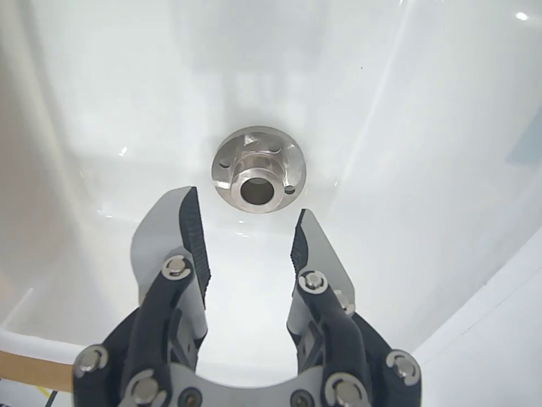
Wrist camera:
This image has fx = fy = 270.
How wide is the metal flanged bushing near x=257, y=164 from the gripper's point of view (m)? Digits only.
0.055

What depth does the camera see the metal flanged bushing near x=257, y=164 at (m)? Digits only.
0.140

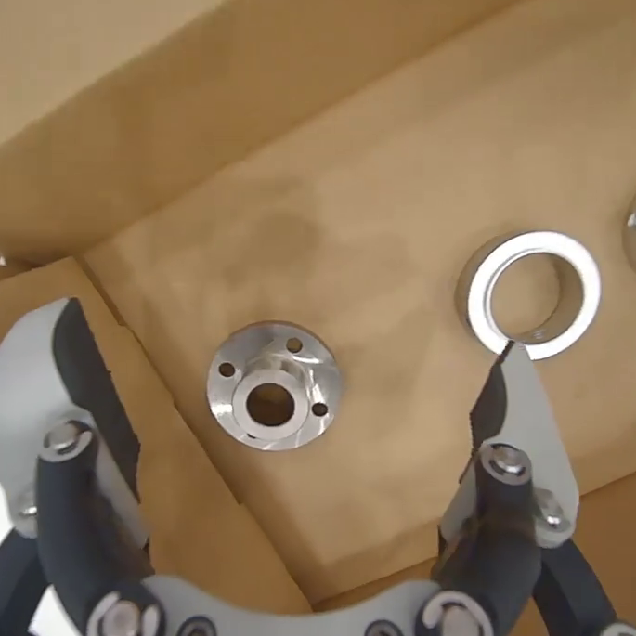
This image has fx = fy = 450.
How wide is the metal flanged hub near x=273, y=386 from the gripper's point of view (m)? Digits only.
0.054

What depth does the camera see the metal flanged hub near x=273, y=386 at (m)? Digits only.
0.185

